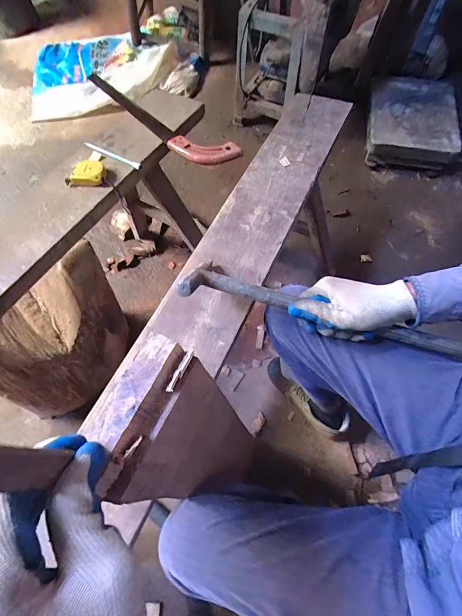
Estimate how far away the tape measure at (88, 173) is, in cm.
63.3
